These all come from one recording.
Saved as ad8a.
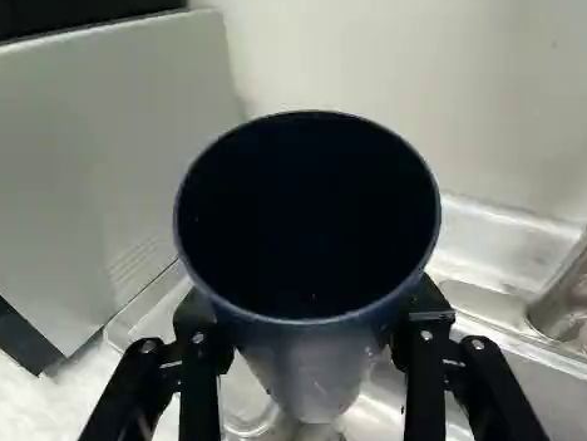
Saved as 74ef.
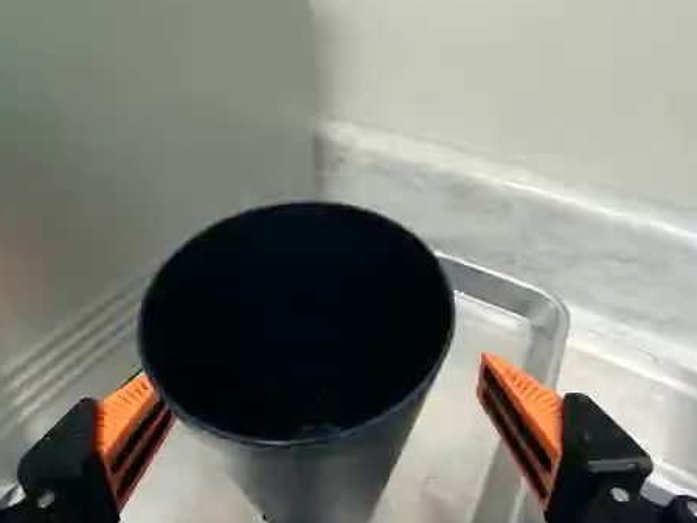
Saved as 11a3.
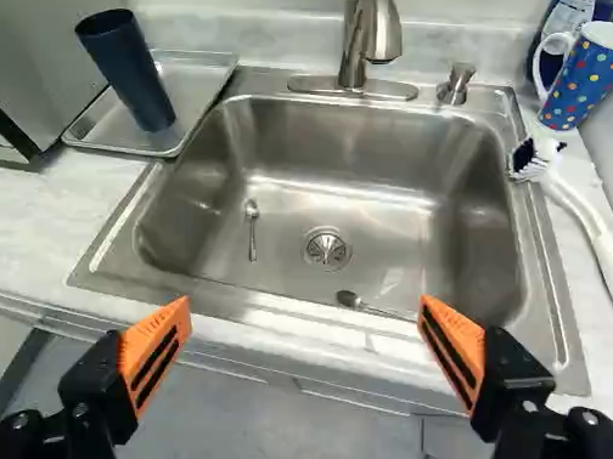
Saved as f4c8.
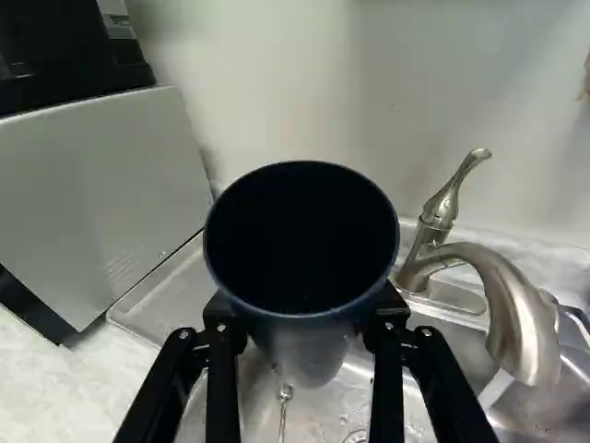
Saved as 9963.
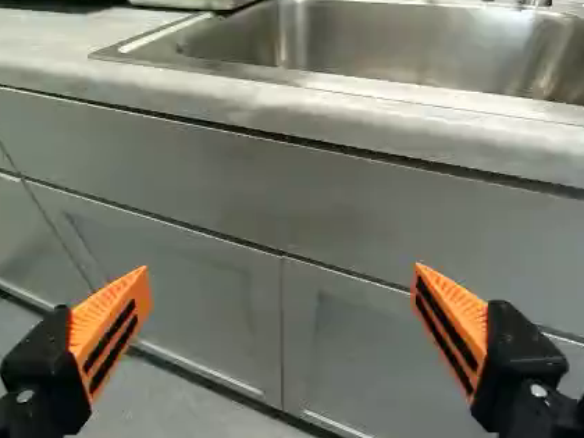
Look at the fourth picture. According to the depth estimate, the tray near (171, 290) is 43 centimeters from the camera.
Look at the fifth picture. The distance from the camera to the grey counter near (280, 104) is 28 centimeters.
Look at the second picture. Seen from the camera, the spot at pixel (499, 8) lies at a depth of 27 centimeters.
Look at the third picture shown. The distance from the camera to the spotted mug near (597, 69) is 41 centimeters.
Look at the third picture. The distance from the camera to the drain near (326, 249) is 65 centimeters.
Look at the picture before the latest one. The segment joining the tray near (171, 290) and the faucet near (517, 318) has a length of 51 centimeters.
